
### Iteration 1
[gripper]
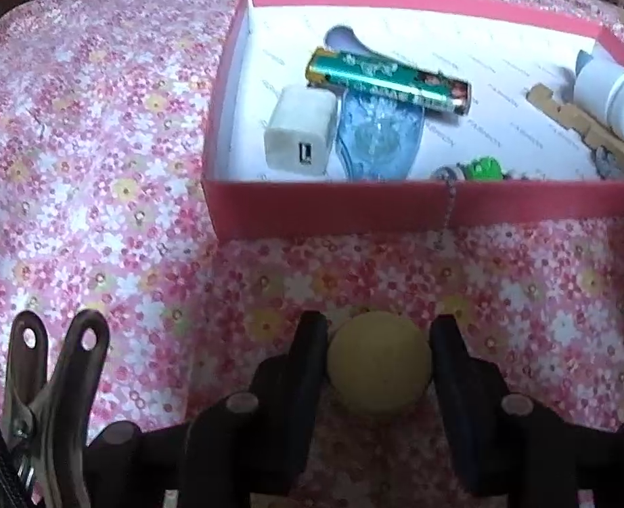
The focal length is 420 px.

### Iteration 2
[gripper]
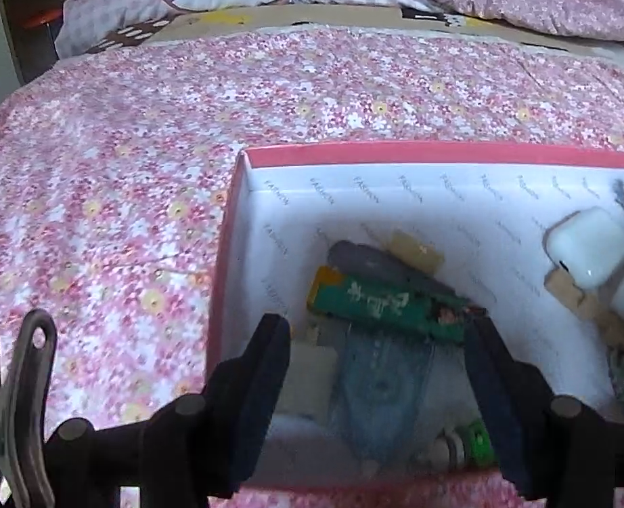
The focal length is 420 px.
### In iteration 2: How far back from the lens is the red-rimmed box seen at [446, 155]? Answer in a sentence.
The red-rimmed box seen at [446, 155] sits about 23.7 cm away.

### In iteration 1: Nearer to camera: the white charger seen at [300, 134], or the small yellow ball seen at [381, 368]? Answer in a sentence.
The small yellow ball is closer to the camera.

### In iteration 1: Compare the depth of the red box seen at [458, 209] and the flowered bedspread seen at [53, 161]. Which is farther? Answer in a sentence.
My answer is the flowered bedspread.

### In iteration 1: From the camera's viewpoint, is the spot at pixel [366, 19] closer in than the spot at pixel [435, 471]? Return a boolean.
false

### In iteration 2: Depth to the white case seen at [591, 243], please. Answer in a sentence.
The camera is 19.9 cm from the white case seen at [591, 243].

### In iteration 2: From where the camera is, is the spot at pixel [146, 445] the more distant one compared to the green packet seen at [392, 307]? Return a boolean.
false

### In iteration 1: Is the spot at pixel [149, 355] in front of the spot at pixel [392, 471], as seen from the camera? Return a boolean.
false

